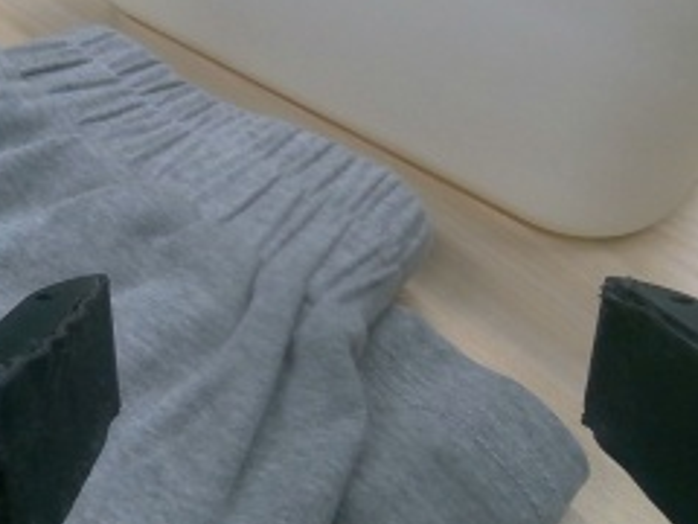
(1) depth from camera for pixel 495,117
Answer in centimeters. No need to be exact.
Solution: 18 cm
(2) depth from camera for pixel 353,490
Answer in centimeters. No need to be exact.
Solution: 13 cm
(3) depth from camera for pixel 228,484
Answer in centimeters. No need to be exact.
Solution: 12 cm
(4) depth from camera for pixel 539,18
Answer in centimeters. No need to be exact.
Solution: 15 cm
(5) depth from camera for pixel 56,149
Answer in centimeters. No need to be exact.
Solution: 16 cm
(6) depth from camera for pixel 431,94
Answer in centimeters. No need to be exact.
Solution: 19 cm
